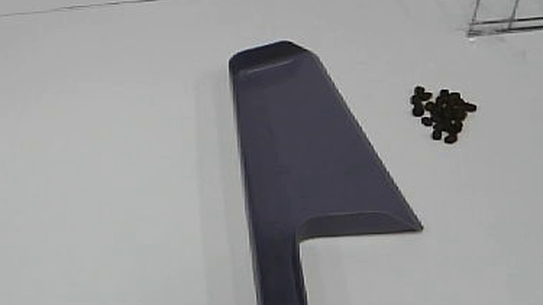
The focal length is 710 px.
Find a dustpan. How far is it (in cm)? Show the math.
Position in the image: (316, 182)
Edges: (249, 239), (417, 219)
Size in the image = √((417 - 249)² + (239 - 219)²) = 169 px
True size ≈ 9.8 cm
Depth = focal length × true size / size in the image = 710 × 9.8 / 169 = 41.2 cm
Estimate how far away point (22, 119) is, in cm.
48.9
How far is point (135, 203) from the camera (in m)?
0.436
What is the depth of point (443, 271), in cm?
39.4
